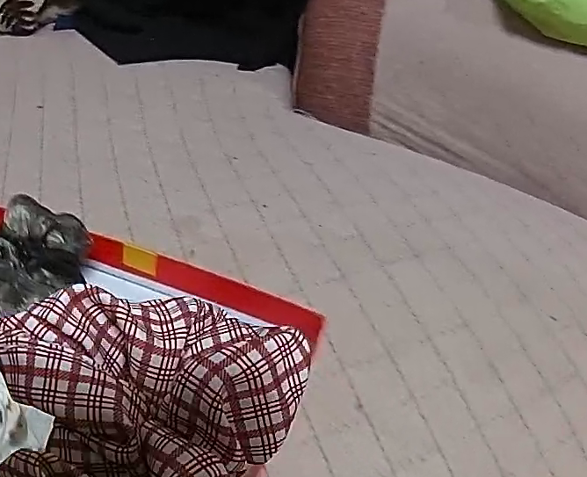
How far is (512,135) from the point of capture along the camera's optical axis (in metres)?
0.532

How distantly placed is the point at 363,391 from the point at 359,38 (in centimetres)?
39.2

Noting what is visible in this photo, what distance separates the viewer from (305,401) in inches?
11.67

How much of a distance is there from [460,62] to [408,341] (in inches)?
12.77

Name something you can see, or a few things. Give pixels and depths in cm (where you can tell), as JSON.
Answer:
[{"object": "red-rimmed white tray", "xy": [305, 326]}, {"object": "grey scrunchie", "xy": [10, 266], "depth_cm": 28.2}, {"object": "pink bolster", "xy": [576, 133], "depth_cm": 50.3}, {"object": "red plaid scrunchie", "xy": [155, 387], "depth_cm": 10.6}]

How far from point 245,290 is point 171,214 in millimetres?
127

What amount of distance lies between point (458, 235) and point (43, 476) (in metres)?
0.396

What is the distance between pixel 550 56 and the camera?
0.493 metres

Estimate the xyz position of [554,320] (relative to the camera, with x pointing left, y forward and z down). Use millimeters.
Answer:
(-202, 378, 51)

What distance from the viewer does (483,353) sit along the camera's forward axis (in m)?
0.343

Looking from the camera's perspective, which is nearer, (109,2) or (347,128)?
(347,128)

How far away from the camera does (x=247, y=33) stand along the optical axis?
0.646 m

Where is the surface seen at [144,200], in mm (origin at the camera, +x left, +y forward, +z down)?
(118, 427, -32)

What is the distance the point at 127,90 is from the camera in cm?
56.5

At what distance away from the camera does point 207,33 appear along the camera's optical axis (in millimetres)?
644

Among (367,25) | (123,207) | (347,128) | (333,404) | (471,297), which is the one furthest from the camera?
(347,128)

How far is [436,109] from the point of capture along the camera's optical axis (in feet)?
1.809

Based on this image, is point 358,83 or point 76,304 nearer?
point 76,304
